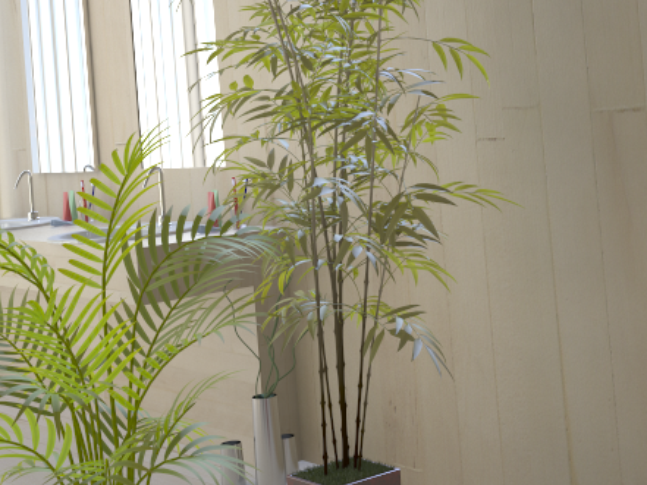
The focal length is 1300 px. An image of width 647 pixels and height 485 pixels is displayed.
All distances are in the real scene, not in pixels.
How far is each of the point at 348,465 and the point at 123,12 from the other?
100 inches

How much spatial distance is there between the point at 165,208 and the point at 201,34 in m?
0.64

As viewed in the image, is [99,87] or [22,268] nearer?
[22,268]

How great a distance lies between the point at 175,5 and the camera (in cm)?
485

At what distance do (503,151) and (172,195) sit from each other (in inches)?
74.9

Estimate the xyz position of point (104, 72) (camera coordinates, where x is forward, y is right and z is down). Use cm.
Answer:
(540, -89, -70)

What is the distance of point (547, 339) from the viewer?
339cm

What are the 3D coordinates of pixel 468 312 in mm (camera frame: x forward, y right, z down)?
(3646, 405, 195)

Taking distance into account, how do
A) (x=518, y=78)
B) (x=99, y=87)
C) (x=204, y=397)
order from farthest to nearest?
(x=99, y=87) → (x=204, y=397) → (x=518, y=78)

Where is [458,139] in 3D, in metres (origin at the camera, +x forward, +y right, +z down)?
(3.59, 0.37, -0.28)

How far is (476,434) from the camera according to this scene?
3.69 m

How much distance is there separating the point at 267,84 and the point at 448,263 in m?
1.05

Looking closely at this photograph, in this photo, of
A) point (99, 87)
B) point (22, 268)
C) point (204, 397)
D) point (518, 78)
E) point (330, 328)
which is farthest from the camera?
point (99, 87)

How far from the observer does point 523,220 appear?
3411 millimetres

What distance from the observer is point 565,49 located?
319 centimetres

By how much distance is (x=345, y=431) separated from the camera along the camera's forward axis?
3.26m

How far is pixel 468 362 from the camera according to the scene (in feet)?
12.1

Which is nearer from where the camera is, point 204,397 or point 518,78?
point 518,78

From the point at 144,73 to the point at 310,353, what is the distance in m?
1.43

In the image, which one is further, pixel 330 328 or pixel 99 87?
pixel 99 87

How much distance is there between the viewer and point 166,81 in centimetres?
498

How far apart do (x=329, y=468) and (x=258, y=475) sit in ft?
2.80

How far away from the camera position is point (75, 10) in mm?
5515
